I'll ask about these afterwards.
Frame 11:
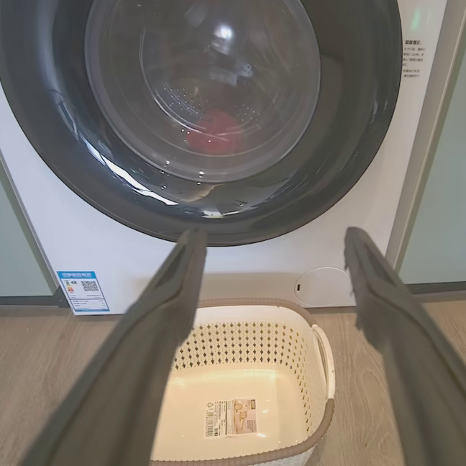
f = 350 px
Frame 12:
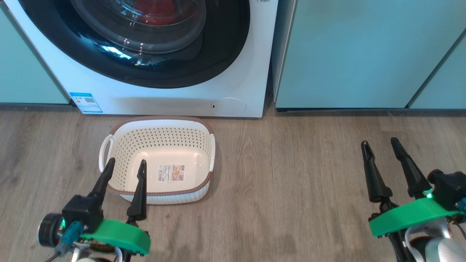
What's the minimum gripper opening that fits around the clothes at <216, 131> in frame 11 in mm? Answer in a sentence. From the image, the width of the clothes at <216, 131> in frame 11 is estimated at 66 mm.
